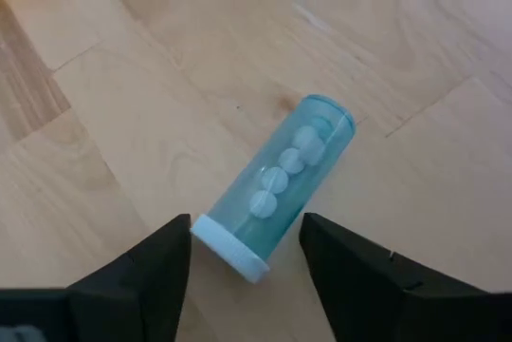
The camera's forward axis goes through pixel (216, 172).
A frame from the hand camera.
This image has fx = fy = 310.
To reach the slim teal bottle, what x, y, z offset in m should be added to the fingertip position? Axes are the camera's: x forward, y right, z down. -0.019, -0.003, -0.002
